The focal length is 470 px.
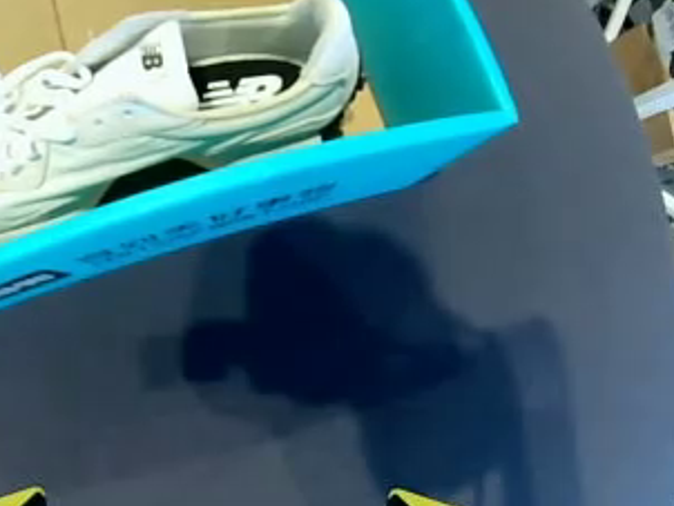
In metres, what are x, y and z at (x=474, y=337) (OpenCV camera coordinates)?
(0.107, 0.061, 0.347)

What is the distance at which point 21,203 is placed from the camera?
0.726 feet

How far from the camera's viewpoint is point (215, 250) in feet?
1.009

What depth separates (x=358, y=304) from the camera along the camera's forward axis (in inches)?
12.89

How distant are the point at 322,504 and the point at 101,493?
164 millimetres

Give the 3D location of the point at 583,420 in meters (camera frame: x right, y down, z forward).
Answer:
(0.236, 0.137, 0.371)

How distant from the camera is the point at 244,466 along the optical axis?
0.299m

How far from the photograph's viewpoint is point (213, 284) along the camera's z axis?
12.01 inches

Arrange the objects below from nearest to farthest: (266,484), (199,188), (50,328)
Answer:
(199,188)
(50,328)
(266,484)

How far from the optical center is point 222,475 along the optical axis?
0.966 ft

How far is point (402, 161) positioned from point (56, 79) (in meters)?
0.182

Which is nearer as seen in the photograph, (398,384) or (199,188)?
(199,188)

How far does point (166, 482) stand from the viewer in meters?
0.284

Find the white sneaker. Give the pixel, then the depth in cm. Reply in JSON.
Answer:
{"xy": [132, 103], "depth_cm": 19.1}

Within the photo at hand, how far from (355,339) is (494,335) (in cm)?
11.5

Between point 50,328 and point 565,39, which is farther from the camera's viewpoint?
point 565,39

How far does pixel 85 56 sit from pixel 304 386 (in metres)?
0.249

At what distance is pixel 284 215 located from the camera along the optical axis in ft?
0.975
